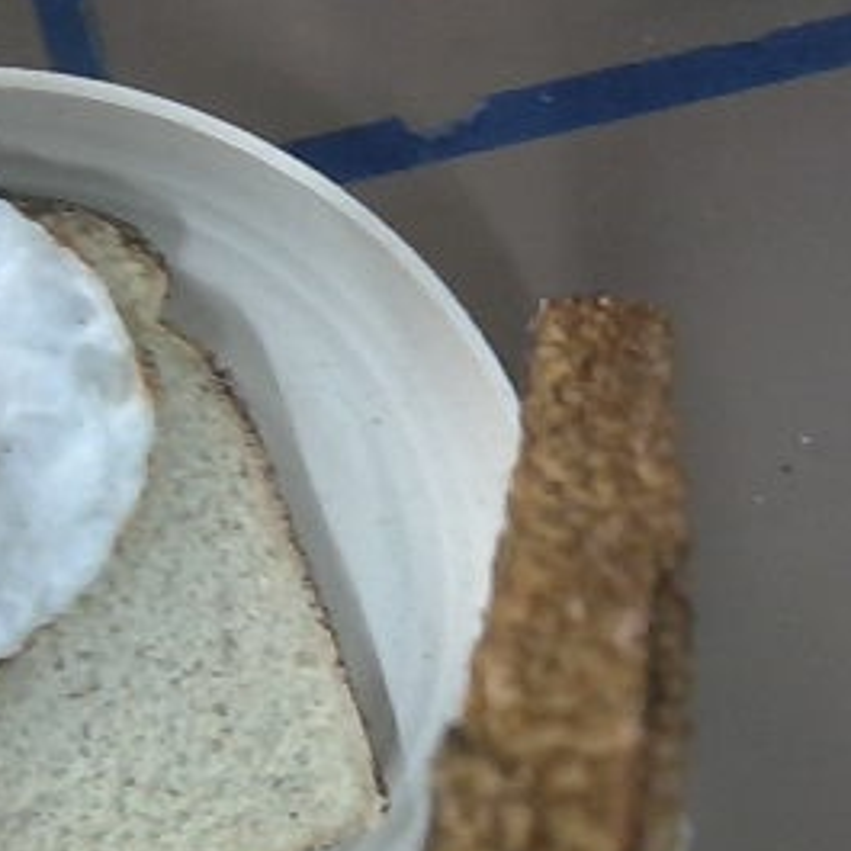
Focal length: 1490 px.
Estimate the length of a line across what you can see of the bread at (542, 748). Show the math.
True size ~ 2.0 cm
Endpoints: (444, 746), (685, 751)
Size in pixels = sqrt((685 - 444)**2 + (751 - 746)**2) = 241 px
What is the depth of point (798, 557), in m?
0.320
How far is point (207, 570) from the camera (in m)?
0.271
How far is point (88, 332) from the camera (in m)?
0.252
